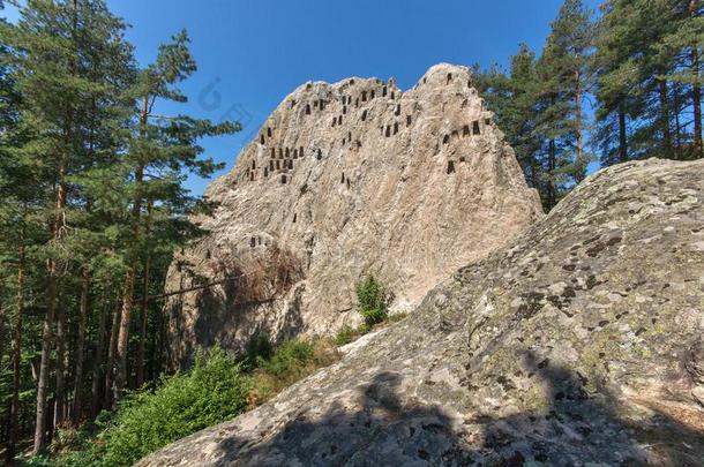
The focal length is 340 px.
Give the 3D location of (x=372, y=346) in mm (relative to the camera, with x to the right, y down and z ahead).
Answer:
(278, 1557, 4648)

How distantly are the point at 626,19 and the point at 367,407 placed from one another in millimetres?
21866

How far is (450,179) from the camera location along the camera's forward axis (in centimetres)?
1473

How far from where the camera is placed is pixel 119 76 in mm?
13164

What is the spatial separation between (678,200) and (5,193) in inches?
642

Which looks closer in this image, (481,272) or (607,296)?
(607,296)

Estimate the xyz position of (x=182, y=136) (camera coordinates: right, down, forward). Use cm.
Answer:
(-599, -343, 1196)

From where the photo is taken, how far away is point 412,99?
17.8 metres

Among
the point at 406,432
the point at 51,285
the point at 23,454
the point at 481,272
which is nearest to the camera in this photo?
the point at 406,432

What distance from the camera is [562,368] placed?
8.15 ft

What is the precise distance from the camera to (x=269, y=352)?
14320 millimetres

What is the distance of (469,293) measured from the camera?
4.26 meters

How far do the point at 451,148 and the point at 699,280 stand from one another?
1362cm

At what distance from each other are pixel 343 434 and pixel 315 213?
16.5 metres

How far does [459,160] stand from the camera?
14906 millimetres

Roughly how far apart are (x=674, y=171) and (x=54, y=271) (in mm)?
16155

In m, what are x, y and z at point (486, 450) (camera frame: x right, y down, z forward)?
(0.86, 1.39, 2.16)

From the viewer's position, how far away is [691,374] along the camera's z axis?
2.15 meters

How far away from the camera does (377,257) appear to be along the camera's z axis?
615 inches

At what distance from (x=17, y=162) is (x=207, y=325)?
11512 millimetres

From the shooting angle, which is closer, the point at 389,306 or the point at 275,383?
the point at 275,383

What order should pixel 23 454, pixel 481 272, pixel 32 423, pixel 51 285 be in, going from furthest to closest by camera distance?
pixel 32 423
pixel 23 454
pixel 51 285
pixel 481 272

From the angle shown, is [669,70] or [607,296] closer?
[607,296]
